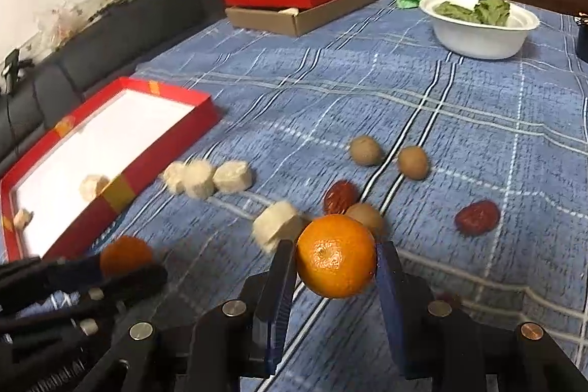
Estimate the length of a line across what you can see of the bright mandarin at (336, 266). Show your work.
Real size: about 3.2 cm
Edges: (336, 214), (336, 298)
Apparent size = 298 - 214 = 84 px
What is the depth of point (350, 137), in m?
0.24
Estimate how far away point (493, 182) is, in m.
0.19
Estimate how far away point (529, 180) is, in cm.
18.5
